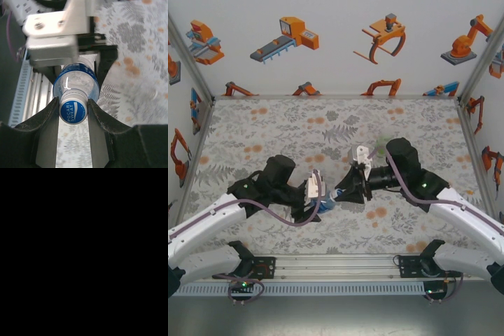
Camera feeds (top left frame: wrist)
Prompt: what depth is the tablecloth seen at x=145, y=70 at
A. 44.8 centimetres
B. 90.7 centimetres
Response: A.

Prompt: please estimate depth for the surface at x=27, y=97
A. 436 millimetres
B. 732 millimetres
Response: A.

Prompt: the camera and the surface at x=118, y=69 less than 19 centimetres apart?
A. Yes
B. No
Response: B.

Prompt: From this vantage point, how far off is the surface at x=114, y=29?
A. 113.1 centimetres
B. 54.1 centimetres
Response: B.

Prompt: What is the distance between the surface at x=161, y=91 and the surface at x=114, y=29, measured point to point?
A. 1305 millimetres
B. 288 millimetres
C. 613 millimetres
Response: B.

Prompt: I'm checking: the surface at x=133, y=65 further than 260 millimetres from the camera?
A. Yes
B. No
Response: A.

